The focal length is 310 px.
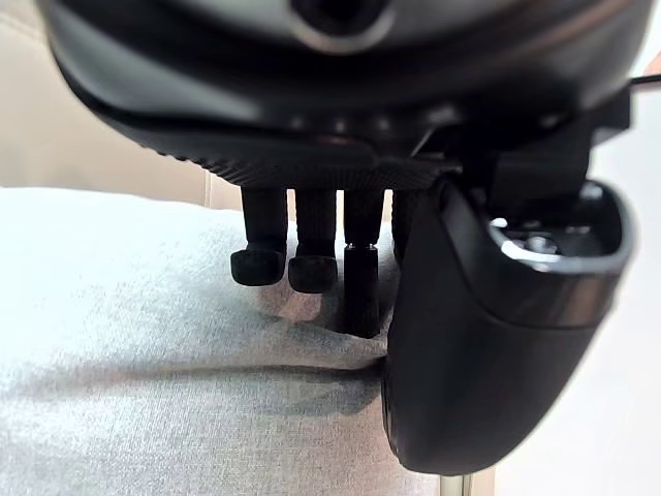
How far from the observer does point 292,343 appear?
3.86 inches

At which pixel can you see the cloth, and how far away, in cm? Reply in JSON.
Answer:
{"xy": [155, 310], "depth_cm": 10.0}

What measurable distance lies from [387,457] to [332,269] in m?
0.066

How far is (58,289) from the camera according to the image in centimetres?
10.0

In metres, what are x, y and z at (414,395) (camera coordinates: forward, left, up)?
(0.058, -0.013, -0.025)

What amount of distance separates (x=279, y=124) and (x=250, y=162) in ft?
0.048

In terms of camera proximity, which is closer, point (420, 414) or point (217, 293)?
point (420, 414)

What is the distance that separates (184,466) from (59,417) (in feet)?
0.127

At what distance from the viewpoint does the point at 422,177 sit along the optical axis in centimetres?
6.6

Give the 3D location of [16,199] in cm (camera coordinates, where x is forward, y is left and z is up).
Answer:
(11.7, 12.7, 2.5)

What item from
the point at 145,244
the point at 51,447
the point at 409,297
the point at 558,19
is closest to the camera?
the point at 558,19

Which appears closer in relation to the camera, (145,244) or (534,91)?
(534,91)

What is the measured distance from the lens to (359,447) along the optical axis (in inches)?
3.94

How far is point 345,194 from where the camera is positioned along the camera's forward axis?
0.109 metres

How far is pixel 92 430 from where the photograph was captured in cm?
8.8

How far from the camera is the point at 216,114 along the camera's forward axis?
0.157 ft

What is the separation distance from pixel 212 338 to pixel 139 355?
0.021m

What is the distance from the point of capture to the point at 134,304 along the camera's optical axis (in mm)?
100
